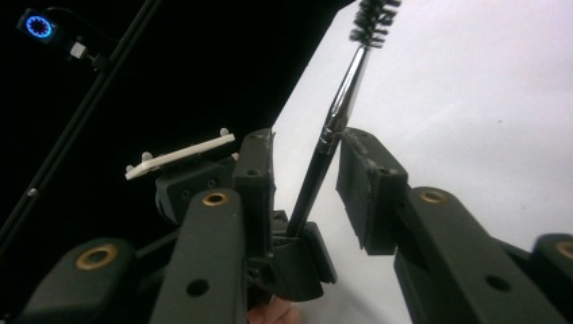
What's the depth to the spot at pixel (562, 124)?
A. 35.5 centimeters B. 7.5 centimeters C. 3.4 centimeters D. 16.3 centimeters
D.
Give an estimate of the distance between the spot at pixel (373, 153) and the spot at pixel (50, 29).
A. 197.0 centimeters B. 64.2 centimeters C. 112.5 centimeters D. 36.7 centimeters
C.
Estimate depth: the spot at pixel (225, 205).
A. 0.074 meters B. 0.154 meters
A.
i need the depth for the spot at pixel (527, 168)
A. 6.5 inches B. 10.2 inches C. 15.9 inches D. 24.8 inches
A.
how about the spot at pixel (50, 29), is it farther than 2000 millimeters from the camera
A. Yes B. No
B.
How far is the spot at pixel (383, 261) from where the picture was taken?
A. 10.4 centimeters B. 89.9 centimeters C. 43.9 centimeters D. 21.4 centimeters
D.
